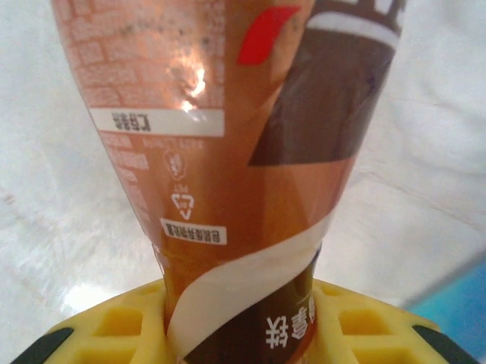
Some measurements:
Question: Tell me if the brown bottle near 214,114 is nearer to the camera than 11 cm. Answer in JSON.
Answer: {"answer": true}

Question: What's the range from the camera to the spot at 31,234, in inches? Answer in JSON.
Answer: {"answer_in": 4.4}

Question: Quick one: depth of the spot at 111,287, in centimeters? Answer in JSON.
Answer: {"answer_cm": 11.8}

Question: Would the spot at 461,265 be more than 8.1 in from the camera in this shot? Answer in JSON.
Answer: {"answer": false}

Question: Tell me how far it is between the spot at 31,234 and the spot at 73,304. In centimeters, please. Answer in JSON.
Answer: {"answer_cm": 3.2}

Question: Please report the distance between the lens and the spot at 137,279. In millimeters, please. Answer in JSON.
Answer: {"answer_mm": 119}

